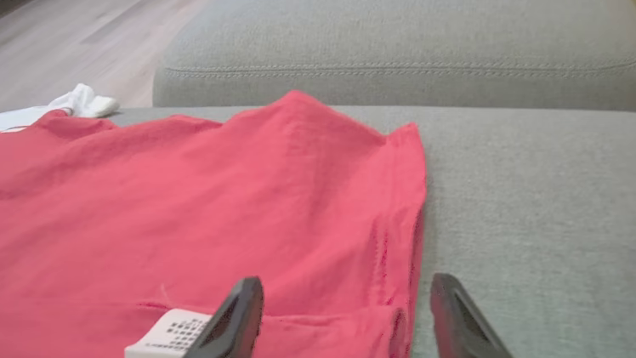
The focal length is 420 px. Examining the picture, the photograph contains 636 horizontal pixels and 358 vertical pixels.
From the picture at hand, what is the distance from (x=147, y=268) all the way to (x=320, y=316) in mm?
83

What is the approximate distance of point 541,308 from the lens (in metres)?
0.144

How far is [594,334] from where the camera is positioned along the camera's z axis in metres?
0.133

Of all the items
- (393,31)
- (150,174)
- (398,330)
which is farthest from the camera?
(393,31)

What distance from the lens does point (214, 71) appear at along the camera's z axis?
477mm

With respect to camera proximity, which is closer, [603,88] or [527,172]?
[527,172]

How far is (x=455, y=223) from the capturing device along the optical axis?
184 millimetres

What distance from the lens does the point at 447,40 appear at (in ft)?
1.359

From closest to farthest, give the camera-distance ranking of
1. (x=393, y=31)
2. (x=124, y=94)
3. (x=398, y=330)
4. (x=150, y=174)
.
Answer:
(x=398, y=330)
(x=150, y=174)
(x=393, y=31)
(x=124, y=94)

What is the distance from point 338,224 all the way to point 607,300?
0.110 metres

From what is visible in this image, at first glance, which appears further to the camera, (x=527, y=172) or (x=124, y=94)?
(x=124, y=94)

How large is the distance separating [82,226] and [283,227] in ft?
0.341

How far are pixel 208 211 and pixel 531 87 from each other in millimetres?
318

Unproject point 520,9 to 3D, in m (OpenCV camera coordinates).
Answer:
(0.198, -0.164, 0.430)

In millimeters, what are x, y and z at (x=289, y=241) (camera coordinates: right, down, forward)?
(-12, 27, 180)

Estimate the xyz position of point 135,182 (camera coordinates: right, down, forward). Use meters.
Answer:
(-0.100, 0.003, 0.238)

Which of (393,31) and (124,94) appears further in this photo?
(124,94)

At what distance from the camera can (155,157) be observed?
25.8cm

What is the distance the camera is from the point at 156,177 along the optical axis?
239 mm

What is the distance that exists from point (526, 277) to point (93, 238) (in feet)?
0.633

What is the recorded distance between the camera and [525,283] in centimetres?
15.3

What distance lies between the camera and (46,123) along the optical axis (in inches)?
12.01

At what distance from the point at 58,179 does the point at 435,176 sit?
0.694 feet
